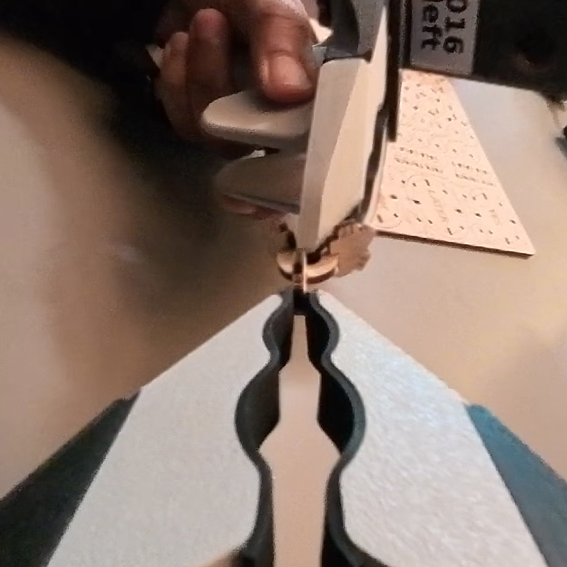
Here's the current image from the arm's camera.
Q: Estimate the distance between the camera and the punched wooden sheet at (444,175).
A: Around 40.6 centimeters.
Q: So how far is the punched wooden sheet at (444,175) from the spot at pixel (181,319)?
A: Around 25.3 centimeters.
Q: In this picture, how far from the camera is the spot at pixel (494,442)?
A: Around 8.4 centimeters.
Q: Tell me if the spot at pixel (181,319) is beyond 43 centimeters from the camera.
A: No.
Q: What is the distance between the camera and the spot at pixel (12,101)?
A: Around 24.8 centimeters.
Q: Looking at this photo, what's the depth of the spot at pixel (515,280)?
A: Around 38.3 centimeters.
